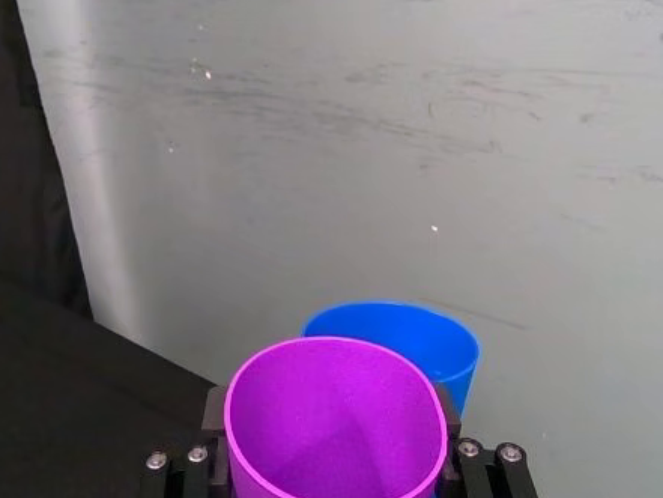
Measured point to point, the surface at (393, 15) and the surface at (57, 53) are 58.5 cm apart.
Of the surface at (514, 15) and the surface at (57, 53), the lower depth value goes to the surface at (514, 15).
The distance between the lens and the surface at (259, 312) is 86.3 cm.
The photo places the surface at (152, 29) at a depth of 76.6 cm.
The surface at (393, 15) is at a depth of 58.6 cm.
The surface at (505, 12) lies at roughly 53.2 cm from the camera.
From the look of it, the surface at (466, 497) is 13.8 cm from the camera.
